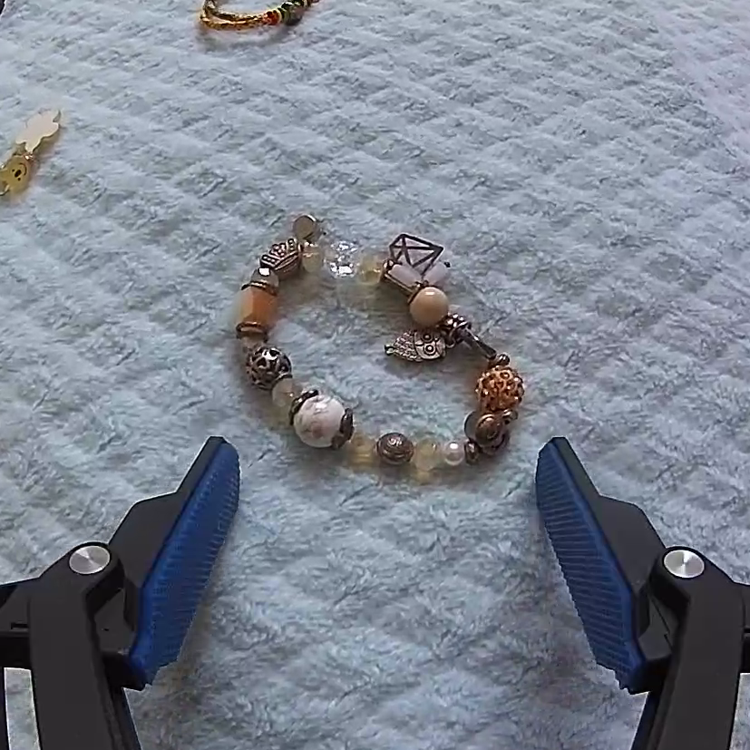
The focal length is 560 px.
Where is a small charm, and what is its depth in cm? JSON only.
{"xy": [417, 343], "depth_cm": 13.4}
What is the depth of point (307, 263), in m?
0.142
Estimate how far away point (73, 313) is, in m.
0.134
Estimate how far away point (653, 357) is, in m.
0.133
